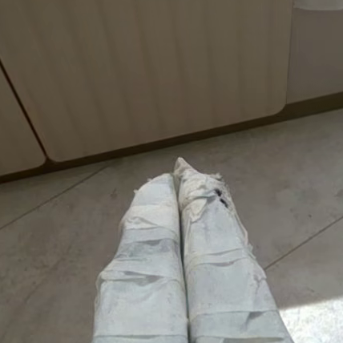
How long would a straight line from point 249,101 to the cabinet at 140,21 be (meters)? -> Approx. 0.246 meters.
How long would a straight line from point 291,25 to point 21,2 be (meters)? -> Approx. 0.382 meters.
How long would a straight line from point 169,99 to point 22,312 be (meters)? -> Approx. 0.412 meters.
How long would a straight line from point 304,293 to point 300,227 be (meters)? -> Approx. 0.112 meters.
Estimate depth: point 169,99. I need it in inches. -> Approx. 33.2 inches.
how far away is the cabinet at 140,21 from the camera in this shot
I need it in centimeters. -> Approx. 71.9 centimeters.
